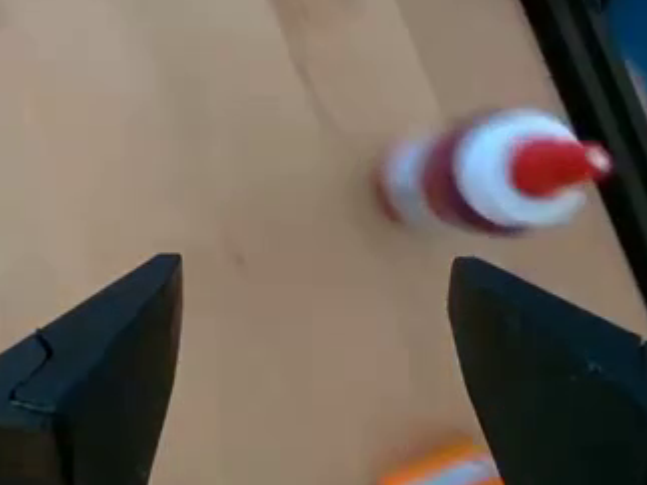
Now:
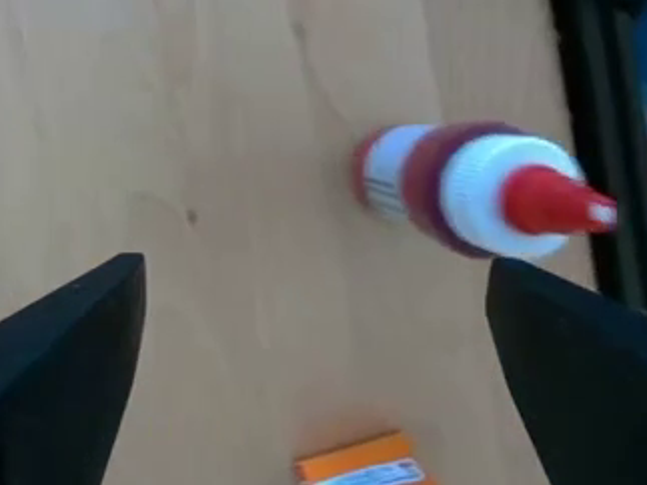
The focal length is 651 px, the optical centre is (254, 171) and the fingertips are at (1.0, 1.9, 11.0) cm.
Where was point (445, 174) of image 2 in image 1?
[458, 164]
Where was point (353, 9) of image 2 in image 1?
[349, 47]
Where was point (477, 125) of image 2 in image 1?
[477, 112]
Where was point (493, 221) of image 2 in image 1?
[508, 194]
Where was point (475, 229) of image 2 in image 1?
[495, 206]
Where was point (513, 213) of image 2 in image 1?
[524, 182]
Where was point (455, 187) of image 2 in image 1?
[469, 173]
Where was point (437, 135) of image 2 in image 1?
[444, 130]
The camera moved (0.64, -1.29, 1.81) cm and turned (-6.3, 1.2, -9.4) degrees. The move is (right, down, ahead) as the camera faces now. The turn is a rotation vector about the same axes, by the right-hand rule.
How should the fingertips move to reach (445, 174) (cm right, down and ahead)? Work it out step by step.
Match in image 1: (458, 164)
Lens distortion: small
With the camera's turn undone = (458, 164) rotated by (6.3, -1.2, 9.4) degrees = (448, 125)
Disparity in y = 125 - 174 = -49 px
Pixels from centre = 125 - 171 = -46 px
Depth = (focal length * move down - pixels from centre * move ahead) / disparity = (651 * (-1.29) - (-46) * 1.81) / (-49) = (-839.79 - (-83.26)) / (-49) = -756.53 / (-49) = 15.4 cm
Right of the camera = (x - centre x) * depth / focal length = (445 - 254) * 15.4 / 651 = 4.5 cm
Down from the camera = (y - centre y) * depth / focal length = (174 - 171) * 15.4 / 651 = 0.1 cm
Offset = (right, down, depth) - fingertips = (4.5, 0.1, 15.4) - (1.0, 1.9, 11.0) = (3.5, -1.8, 4.4) cm
Between the fingers? no
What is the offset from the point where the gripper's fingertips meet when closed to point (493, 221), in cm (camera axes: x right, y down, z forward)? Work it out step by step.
Match in image 1: (508, 194)
Lens distortion: small
With the camera's turn undone = (508, 194) rotated by (6.3, -1.2, 9.4) degrees = (491, 163)
Disparity in y = 163 - 221 = -58 px
Pixels from centre = 163 - 171 = -8 px
Depth = (focal length * move down - pixels from centre * move ahead) / disparity = (651 * (-1.29) - (-8) * 1.81) / (-58) = (-839.79 - (-14.48)) / (-58) = -825.31 / (-58) = 14.2 cm
Right of the camera = (x - centre x) * depth / focal length = (493 - 254) * 14.2 / 651 = 5.2 cm
Down from the camera = (y - centre y) * depth / focal length = (221 - 171) * 14.2 / 651 = 1.1 cm
Offset = (right, down, depth) - fingertips = (5.2, 1.1, 14.2) - (1.0, 1.9, 11.0) = (4.2, -0.8, 3.2) cm
Between the fingers? no
